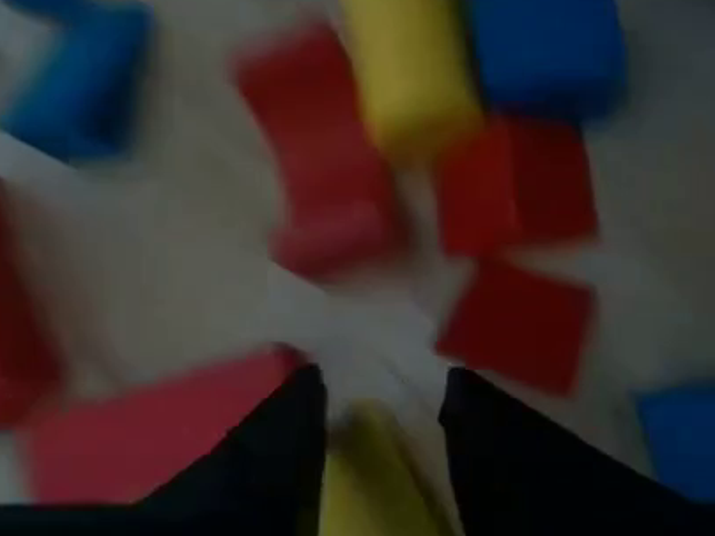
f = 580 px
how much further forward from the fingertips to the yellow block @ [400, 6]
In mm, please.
Roughly 64 mm

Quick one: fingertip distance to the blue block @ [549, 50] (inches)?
Roughly 3.4 in

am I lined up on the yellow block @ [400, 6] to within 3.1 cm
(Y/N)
N

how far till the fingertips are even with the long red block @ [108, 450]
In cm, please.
Roughly 4.2 cm

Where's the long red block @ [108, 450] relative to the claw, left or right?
Left

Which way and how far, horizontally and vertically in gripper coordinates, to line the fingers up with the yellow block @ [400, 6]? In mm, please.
Right 8 mm, up 73 mm

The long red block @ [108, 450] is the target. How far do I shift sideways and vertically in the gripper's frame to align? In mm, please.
Left 73 mm, down 44 mm

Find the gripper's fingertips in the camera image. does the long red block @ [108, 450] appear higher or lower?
Lower

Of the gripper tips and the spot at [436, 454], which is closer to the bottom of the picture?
The spot at [436, 454]

